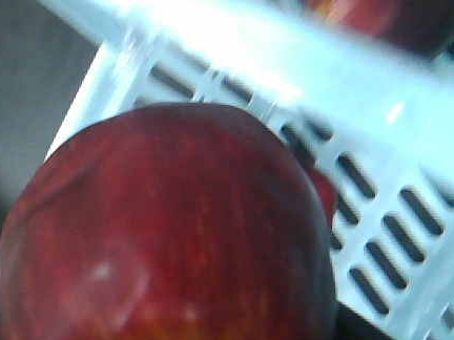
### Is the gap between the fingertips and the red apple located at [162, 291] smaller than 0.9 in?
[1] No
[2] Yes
[1] No

